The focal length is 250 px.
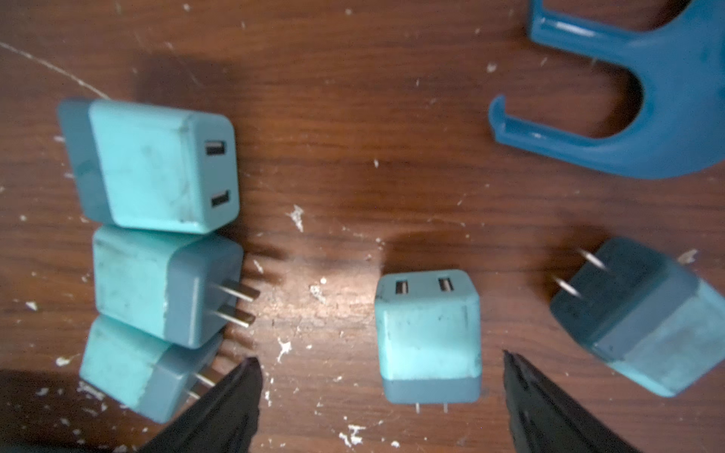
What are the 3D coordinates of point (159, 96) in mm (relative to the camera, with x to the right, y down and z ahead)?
(-88, -51, 106)

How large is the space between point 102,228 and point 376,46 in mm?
124

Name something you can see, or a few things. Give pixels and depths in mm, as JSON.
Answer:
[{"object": "blue fork", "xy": [647, 130], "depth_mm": 88}, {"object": "single teal plug", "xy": [427, 338], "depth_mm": 94}]

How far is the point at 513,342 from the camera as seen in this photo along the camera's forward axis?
12.6 centimetres

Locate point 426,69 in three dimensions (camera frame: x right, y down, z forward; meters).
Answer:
(0.021, -0.056, 0.096)

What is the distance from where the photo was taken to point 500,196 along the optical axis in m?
0.106

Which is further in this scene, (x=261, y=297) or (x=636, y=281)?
(x=261, y=297)

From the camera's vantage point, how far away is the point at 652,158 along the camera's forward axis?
0.089 m

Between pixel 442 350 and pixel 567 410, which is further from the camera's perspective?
pixel 442 350

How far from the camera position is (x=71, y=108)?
0.083m

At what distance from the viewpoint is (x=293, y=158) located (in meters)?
0.109

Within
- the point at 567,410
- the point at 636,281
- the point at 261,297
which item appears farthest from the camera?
the point at 261,297

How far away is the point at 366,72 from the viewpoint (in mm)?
98

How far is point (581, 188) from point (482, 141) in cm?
4.4

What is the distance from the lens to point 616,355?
0.091 m

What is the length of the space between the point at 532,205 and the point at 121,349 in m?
0.186

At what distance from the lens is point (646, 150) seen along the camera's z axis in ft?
0.292

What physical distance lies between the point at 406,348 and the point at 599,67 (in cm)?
11.8
